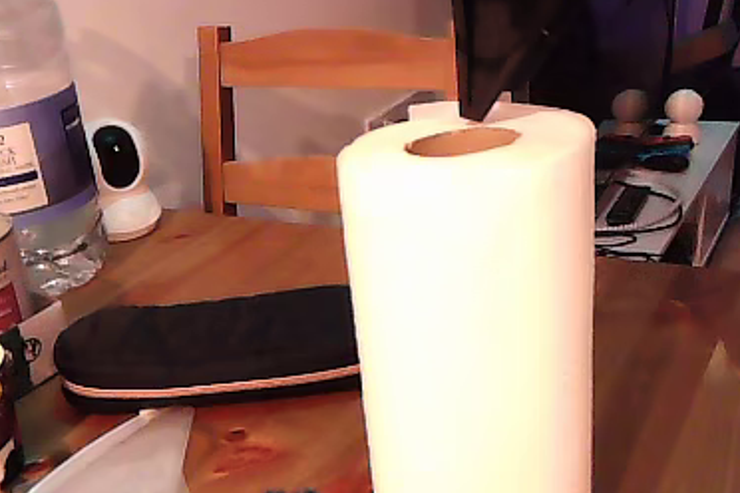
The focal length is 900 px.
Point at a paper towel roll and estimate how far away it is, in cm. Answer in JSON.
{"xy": [468, 221], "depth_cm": 33.0}
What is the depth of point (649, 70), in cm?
259.9
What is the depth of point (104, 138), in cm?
87.9
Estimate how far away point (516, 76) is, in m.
0.37
